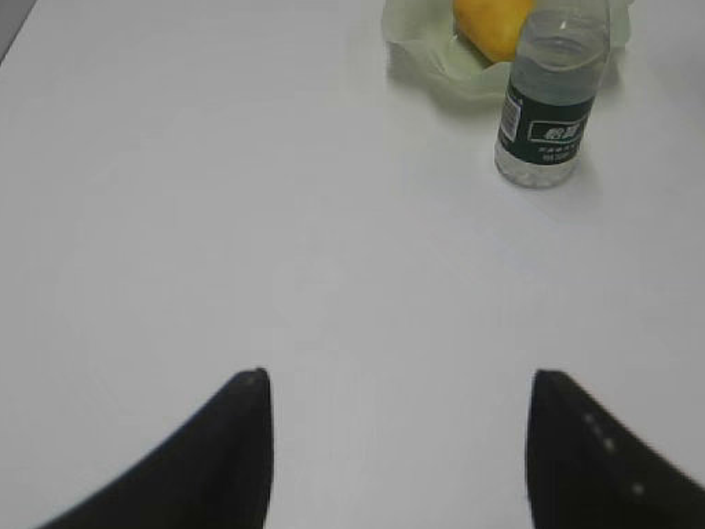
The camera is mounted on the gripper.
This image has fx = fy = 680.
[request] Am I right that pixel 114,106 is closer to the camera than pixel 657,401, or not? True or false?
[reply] False
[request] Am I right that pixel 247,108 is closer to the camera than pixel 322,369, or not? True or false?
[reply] False
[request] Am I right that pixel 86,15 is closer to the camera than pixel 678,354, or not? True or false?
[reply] False
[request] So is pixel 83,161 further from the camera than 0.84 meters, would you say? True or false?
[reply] False
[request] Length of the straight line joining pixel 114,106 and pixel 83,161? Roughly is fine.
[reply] 0.07 meters
